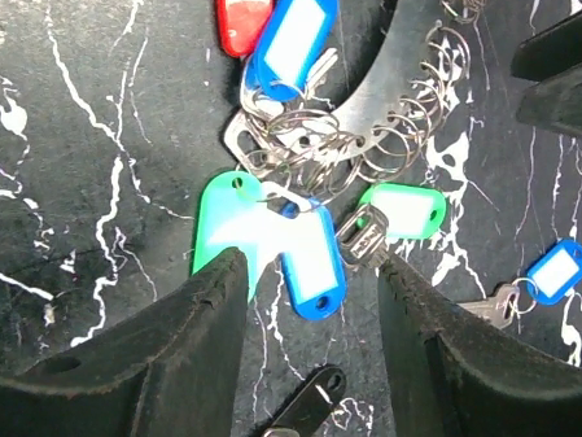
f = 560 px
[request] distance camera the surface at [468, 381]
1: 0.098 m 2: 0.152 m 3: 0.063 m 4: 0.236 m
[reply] 3
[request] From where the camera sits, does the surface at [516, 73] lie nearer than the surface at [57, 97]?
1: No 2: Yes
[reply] 1
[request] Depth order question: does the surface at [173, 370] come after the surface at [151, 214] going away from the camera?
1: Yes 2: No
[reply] 2
